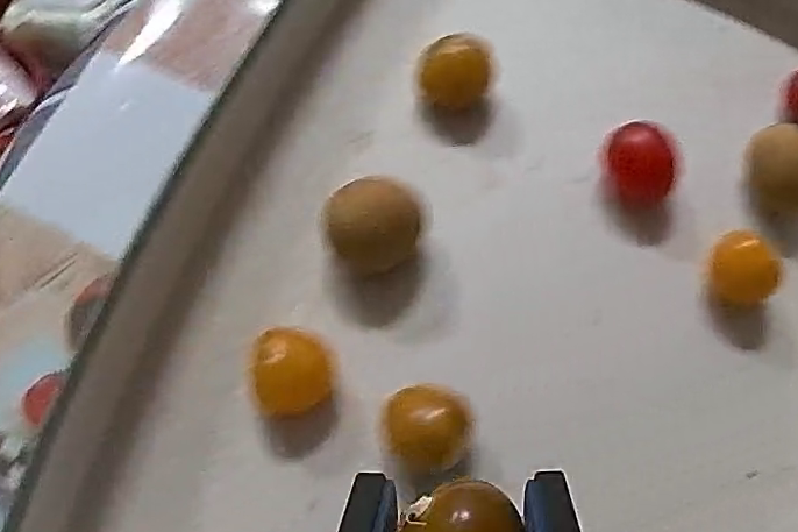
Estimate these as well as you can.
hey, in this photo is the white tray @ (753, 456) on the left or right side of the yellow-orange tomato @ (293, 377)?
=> right
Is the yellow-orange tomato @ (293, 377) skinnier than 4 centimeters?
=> Yes.
